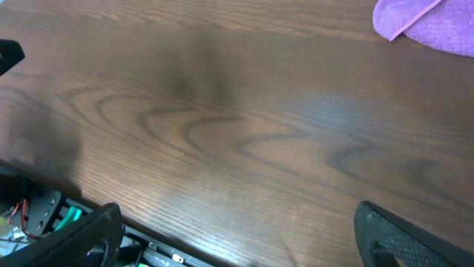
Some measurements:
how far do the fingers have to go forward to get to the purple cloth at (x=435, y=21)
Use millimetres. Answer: 299 mm.
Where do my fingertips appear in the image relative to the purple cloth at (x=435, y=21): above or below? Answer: Below.
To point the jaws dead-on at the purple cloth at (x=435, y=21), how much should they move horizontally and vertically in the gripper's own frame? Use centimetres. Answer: Right by 27.9 cm, then up by 7.3 cm.
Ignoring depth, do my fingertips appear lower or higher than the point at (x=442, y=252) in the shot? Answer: Higher.
